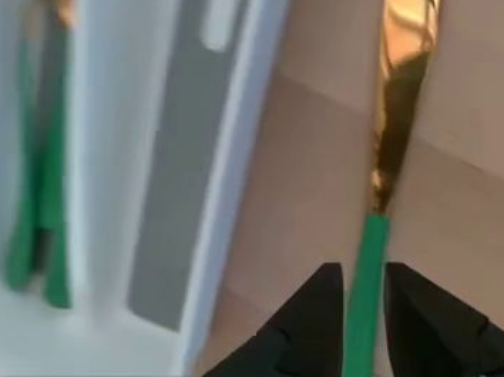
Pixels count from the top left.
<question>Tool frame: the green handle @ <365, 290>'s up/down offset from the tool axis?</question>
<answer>down by 0.044 meters</answer>
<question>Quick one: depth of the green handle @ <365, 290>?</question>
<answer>0.189 meters</answer>
